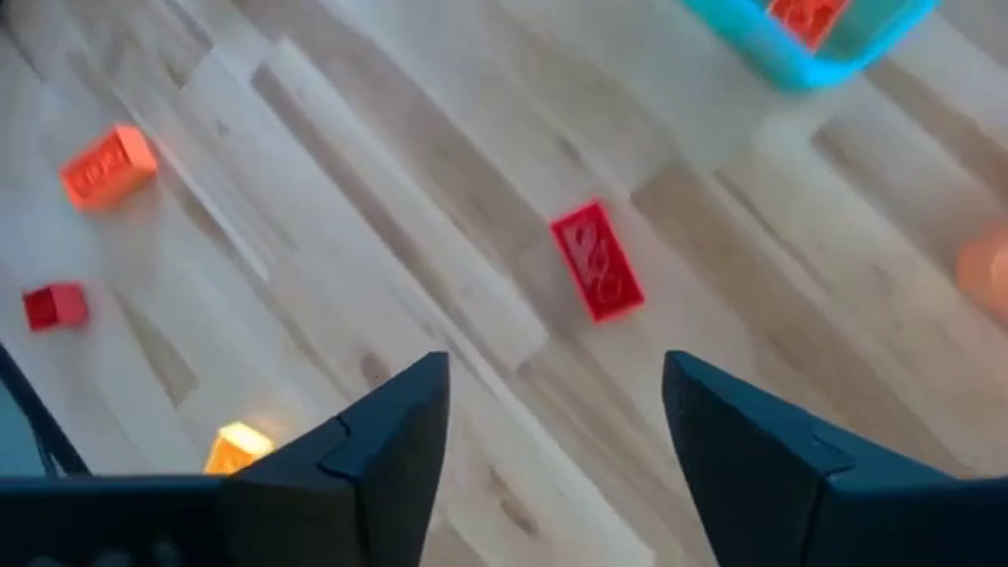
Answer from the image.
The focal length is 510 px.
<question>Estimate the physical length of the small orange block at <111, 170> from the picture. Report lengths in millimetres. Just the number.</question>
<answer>70</answer>
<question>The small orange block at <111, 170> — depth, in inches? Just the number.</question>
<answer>14.6</answer>
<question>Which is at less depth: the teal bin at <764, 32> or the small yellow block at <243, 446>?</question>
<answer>teal bin</answer>
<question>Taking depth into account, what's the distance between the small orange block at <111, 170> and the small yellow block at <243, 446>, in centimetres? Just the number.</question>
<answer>22.4</answer>
